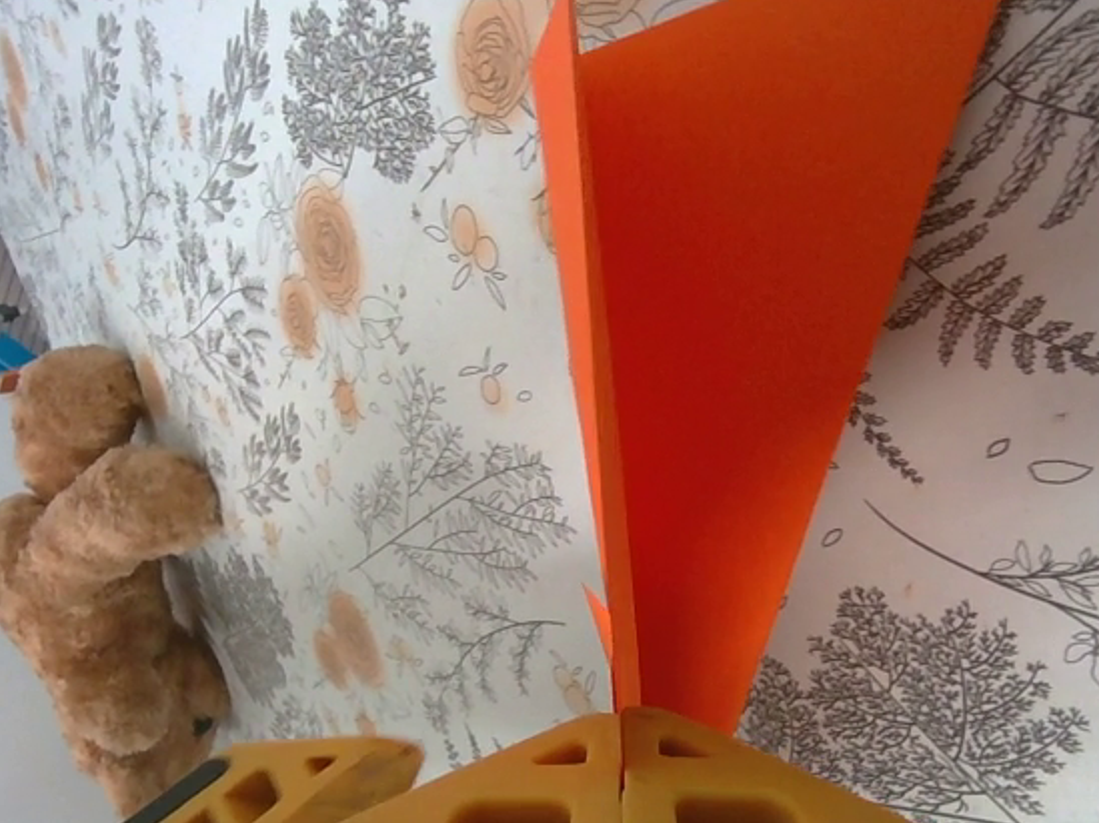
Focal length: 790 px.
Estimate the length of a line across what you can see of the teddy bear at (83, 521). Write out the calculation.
Real span ~ 26.0 cm
Opposite edges: (12, 402), (213, 736)
Apparent span = sqrt((213 - 12)**2 + (736 - 402)**2) = 390 px
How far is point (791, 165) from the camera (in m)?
0.127
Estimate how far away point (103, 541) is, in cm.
40.5
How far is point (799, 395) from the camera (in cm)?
13.8
